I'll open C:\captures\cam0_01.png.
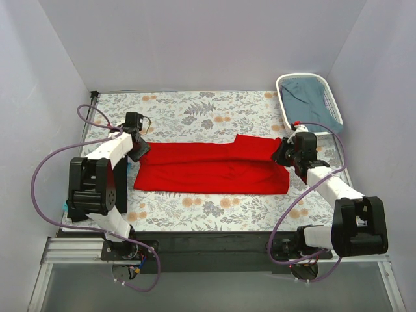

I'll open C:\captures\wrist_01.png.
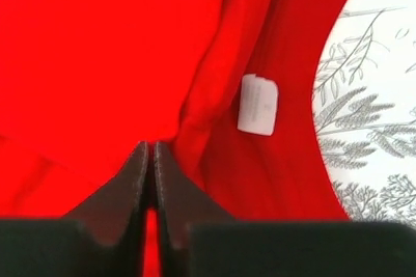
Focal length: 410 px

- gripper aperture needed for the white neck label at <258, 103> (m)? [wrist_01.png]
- 0.017 m
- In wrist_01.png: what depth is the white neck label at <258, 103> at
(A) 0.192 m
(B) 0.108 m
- A
